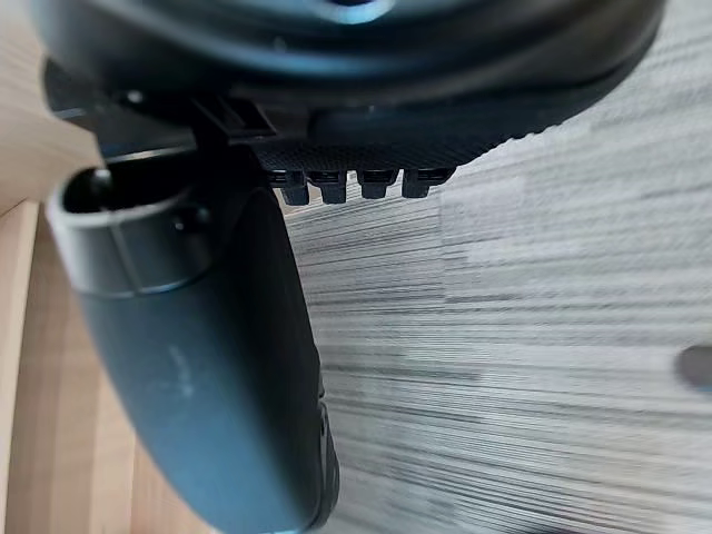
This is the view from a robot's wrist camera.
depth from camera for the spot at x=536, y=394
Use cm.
50.7 cm
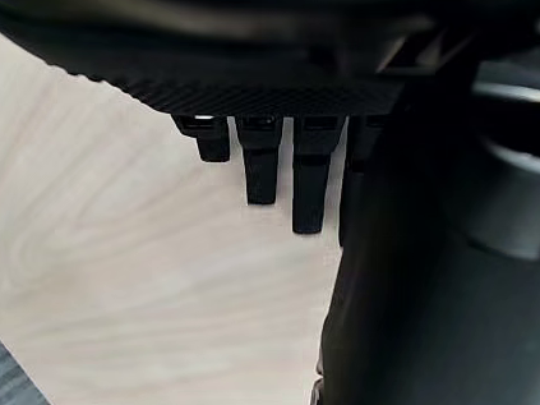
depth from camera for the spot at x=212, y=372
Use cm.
28.1 cm
